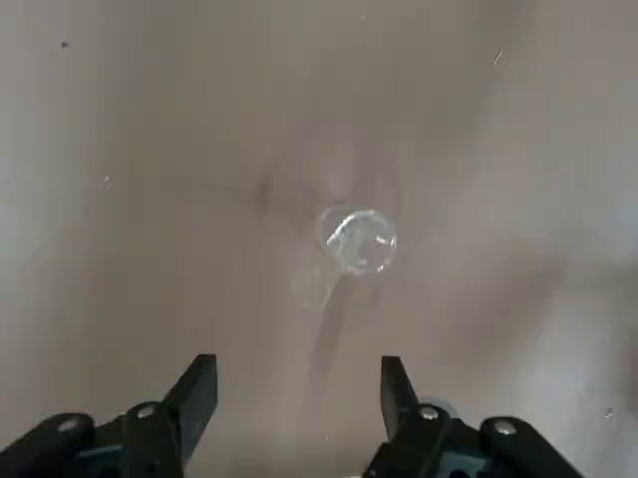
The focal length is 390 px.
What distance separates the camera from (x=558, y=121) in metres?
0.38

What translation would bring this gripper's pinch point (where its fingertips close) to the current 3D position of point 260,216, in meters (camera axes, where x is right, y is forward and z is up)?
(-0.040, 0.157, 0.073)

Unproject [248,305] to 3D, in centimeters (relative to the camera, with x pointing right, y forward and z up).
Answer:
(-6.1, 32.8, -5.1)

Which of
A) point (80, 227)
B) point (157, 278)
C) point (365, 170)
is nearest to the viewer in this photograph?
point (80, 227)

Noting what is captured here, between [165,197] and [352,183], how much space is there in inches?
5.87

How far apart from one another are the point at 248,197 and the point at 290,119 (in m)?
0.07

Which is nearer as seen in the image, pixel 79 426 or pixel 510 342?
pixel 79 426

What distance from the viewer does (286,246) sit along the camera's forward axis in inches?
12.80

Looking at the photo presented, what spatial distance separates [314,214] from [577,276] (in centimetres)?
31.7

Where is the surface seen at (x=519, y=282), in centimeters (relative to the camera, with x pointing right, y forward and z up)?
(21.1, 40.8, -4.0)

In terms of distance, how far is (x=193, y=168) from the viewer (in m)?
0.29

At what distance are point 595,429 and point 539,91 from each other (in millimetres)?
443

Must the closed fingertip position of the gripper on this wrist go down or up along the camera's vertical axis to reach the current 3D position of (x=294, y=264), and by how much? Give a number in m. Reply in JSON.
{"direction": "up", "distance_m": 0.034}

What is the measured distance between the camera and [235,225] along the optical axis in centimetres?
30.9

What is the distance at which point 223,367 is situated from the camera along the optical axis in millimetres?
335

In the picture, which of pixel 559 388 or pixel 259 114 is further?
pixel 559 388

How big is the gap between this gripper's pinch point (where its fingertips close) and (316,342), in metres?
0.20

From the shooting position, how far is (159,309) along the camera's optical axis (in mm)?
307

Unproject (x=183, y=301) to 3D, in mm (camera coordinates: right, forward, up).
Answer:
(-110, 311, -46)

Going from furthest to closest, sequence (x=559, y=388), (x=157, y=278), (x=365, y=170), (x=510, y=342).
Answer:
(x=559, y=388), (x=510, y=342), (x=365, y=170), (x=157, y=278)

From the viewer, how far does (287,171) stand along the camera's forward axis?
1.019 ft

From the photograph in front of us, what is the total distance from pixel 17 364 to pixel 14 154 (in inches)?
6.08

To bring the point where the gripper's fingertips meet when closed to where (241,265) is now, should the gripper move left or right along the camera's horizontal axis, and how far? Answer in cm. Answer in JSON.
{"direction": "left", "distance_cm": 5.7}

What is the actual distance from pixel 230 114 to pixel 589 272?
0.42 meters

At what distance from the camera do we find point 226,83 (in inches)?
11.11

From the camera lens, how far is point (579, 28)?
0.36m

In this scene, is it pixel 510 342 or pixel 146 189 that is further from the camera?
pixel 510 342
